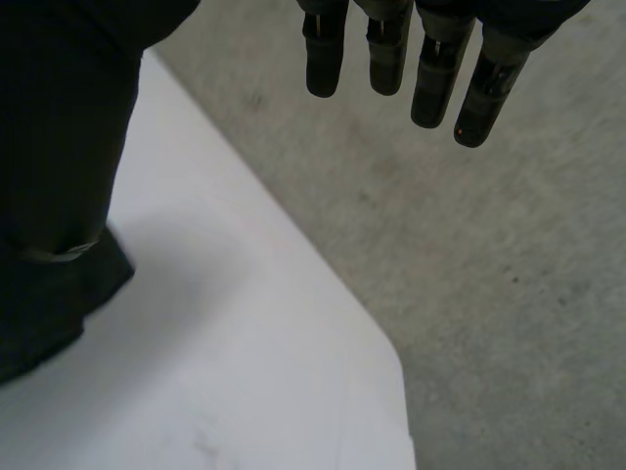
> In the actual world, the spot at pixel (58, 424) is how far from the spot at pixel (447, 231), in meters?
roughly 0.500 m
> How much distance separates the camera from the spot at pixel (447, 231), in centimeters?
Maybe 55.3 cm.
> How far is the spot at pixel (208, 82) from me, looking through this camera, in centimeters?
Roughly 54.2 cm.
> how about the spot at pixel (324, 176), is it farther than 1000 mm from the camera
no
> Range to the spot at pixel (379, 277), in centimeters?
59.2 cm, roughly.
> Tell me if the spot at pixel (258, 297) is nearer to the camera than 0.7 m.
yes
